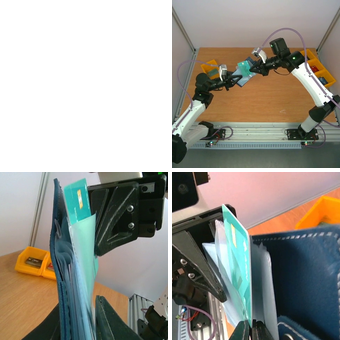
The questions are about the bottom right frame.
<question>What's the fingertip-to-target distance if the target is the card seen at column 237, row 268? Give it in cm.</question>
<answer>3.7 cm</answer>
